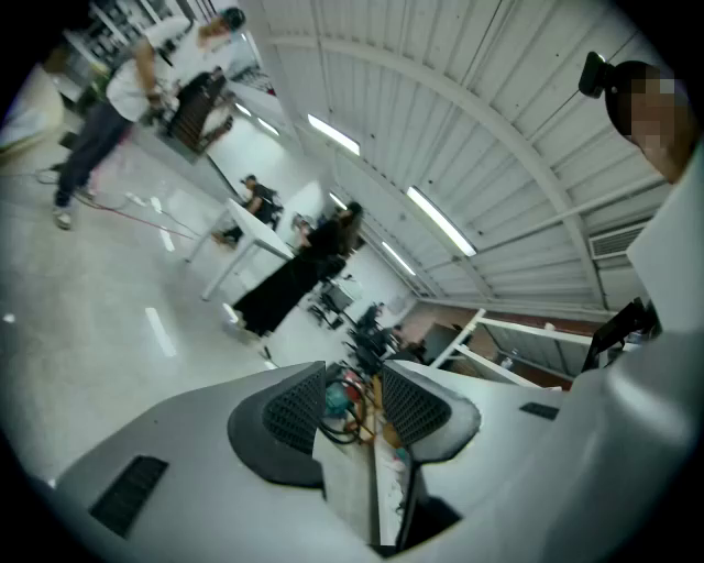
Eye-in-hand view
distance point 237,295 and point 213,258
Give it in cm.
55.1
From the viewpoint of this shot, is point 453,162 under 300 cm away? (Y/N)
Y.
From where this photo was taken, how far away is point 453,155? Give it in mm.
1512
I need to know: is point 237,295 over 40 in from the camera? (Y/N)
Y.
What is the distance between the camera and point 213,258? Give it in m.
1.621
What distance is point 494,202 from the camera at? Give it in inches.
61.0
